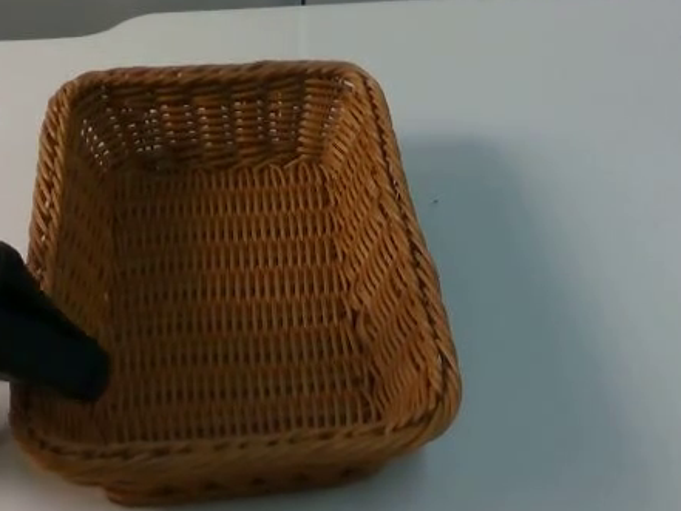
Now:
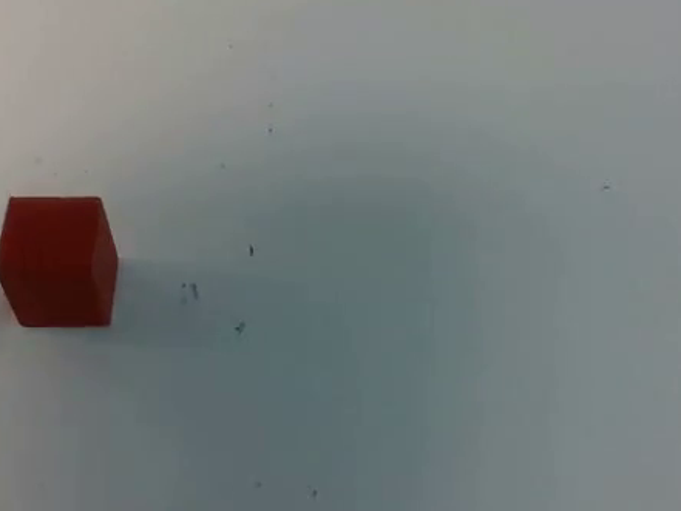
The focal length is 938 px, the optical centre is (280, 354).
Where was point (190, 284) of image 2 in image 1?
hidden
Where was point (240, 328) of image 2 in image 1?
hidden
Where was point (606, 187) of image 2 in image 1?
[430, 202]
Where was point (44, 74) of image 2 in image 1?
out of view
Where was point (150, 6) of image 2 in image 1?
out of view
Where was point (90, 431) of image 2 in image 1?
out of view
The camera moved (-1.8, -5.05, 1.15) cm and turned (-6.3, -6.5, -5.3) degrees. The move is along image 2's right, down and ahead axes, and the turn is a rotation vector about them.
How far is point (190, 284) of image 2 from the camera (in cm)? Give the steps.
Match in image 1: hidden, so can't triangulate
Depth by eye ≈ 53.1 cm
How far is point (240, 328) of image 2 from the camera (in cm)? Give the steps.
Match in image 1: hidden, so can't triangulate
Depth by eye ≈ 51.3 cm
